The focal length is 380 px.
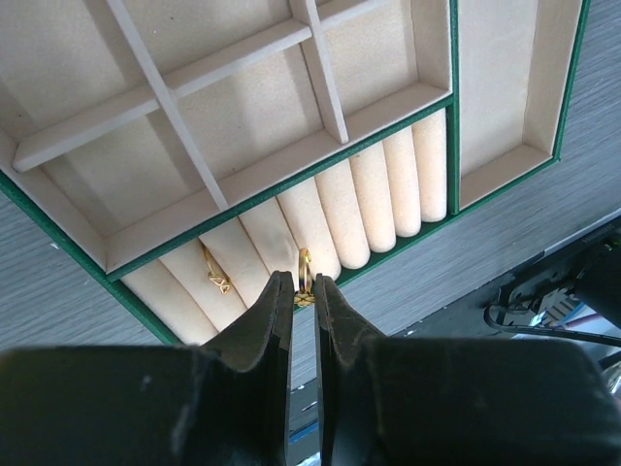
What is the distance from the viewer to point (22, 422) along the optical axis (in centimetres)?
2.9

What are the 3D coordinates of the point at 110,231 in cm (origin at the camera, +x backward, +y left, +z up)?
(-13.7, 7.3, 0.1)

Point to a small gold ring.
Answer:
[306,275]

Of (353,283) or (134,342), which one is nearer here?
(134,342)

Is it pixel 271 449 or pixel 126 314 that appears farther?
pixel 126 314

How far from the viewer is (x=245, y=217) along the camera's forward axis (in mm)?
143

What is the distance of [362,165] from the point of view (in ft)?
0.501

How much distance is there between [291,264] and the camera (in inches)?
6.56

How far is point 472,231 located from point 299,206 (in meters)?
0.146

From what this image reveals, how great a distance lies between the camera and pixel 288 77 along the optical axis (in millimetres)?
135

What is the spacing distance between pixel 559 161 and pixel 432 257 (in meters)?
0.105

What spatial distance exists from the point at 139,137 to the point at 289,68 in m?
0.057

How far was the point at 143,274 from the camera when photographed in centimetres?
13.7

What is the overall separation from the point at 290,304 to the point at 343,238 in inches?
2.76

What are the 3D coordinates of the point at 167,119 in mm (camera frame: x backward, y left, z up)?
(-128, 49, 39)

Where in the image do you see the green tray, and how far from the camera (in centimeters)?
(505, 107), 19.0 centimeters

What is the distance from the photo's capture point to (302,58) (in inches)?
5.23

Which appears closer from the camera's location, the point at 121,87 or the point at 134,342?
the point at 121,87

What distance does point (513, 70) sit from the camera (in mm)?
179
